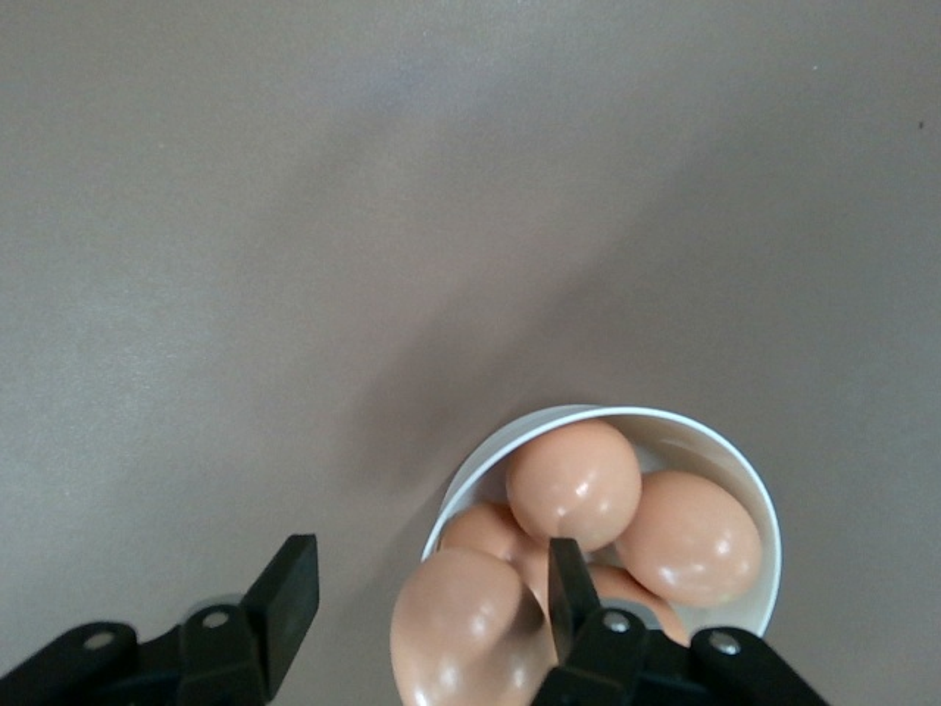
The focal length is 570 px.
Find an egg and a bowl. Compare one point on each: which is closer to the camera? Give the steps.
Egg: at (574, 478), depth ≈ 16.6 cm
Bowl: at (668, 440), depth ≈ 19.4 cm
Comparison: 16.6 < 19.4
Closer to the camera: egg
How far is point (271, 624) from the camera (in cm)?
12.0
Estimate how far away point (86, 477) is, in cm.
18.9
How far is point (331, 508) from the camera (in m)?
0.20
